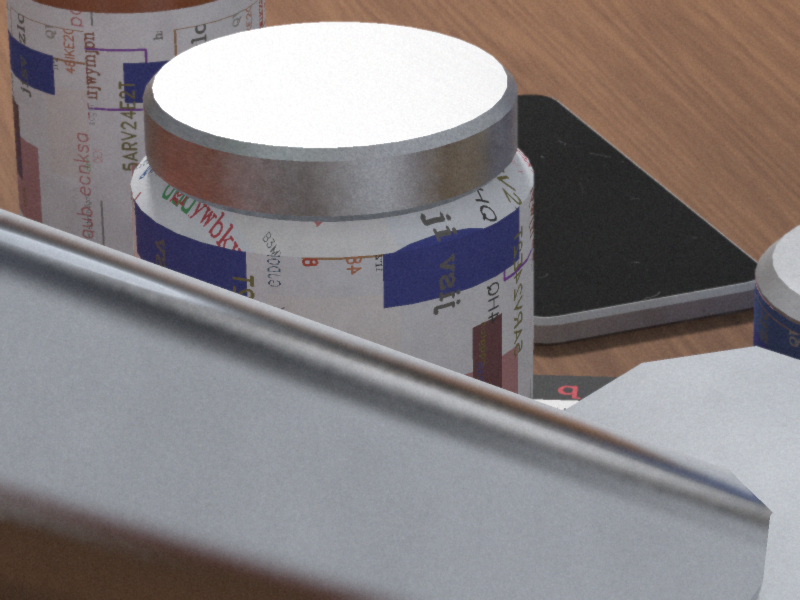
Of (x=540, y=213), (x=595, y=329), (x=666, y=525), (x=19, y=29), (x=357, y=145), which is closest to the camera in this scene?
(x=666, y=525)

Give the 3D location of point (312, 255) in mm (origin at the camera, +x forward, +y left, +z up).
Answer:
(653, 16, 8)

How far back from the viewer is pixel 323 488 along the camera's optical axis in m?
0.479

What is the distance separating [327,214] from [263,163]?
0.050 feet

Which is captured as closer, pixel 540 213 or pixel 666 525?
pixel 666 525

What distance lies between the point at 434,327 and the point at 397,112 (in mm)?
41

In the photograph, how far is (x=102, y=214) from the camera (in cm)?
81.8

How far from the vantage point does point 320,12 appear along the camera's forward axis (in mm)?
1133

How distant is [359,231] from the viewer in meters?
0.654

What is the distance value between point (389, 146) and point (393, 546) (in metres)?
0.179

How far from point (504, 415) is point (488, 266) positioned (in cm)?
16.2

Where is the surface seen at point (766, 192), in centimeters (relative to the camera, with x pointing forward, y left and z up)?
(98.9, -10.3, 3.0)

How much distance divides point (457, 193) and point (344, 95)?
0.104 ft

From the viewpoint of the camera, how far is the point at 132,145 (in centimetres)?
81.0

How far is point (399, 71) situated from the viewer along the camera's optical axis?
2.247 ft

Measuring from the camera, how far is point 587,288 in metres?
0.910

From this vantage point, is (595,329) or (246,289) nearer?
(246,289)

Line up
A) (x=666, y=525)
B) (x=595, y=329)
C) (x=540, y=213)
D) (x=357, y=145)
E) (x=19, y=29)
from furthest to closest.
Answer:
(x=540, y=213), (x=595, y=329), (x=19, y=29), (x=357, y=145), (x=666, y=525)

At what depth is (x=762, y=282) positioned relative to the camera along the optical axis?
0.853 m

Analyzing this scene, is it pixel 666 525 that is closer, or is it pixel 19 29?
pixel 666 525

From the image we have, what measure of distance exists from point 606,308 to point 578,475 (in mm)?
393

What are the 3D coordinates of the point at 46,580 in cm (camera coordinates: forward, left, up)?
(46.2, 4.7, -3.7)

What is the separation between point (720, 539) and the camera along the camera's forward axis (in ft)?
1.693
